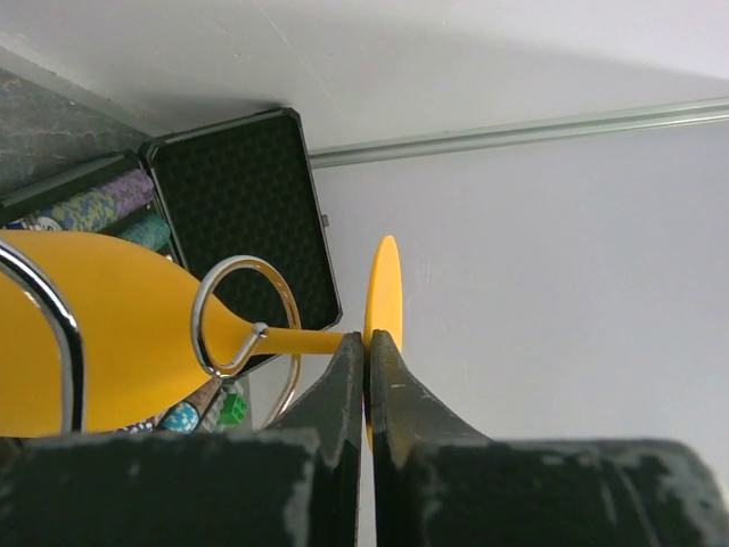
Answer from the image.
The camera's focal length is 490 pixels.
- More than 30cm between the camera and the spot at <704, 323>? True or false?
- true
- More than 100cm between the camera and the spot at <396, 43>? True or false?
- false
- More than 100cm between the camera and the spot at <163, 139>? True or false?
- false
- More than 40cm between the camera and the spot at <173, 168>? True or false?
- true
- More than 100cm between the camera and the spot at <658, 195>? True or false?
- false
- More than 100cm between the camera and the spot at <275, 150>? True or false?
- false
